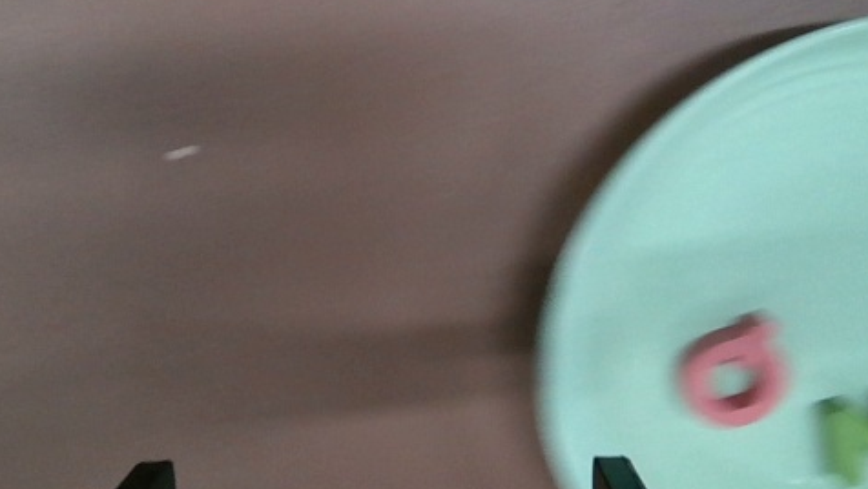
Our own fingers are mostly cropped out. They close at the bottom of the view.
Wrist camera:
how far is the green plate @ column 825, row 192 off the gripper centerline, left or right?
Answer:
13.0 cm right.
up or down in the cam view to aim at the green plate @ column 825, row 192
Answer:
Up.
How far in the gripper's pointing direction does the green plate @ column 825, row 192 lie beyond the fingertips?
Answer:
5.4 cm.
